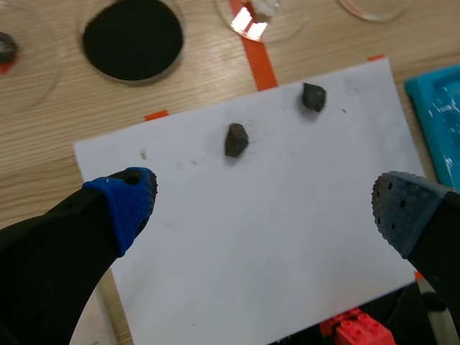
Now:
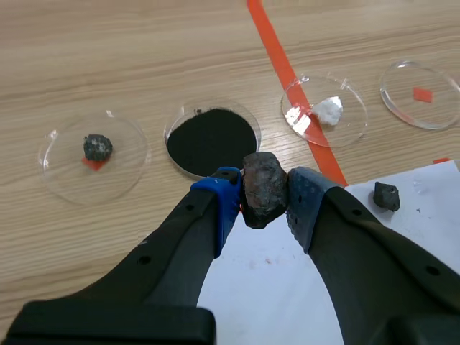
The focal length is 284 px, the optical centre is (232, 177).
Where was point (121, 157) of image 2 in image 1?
[30, 57]
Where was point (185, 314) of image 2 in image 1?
on the gripper
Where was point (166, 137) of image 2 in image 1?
[80, 32]
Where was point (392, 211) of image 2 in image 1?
[317, 112]
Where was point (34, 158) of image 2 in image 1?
out of view
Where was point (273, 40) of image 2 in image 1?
out of view
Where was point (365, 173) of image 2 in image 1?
[297, 72]
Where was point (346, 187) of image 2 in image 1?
[275, 87]
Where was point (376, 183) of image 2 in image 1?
[305, 84]
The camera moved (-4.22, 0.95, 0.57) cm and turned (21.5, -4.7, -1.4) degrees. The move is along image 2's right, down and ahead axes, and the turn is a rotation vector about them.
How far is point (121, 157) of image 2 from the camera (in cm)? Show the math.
In image 1: (30, 57)
Lens distortion: small
Corrected for the turn = (30, 57) rotated by (-21.5, 4.7, 1.4) degrees = (79, 169)
Parallax in x = 79 − 121 = -42 px
Pixels from centre = 79 − 232 = -153 px
Depth = (focal length × move right − pixels from centre × move ahead) / parallax = (284 × (-4.22) − (-153) × 0.57) / (-42) = (-1198.48 − (-87.21)) / (-42) = -1111.27 / (-42) = 26.5 cm
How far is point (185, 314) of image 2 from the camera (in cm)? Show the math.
In image 1: it moves with the camera, so can't triangulate
Estimated depth ≈ 5.2 cm
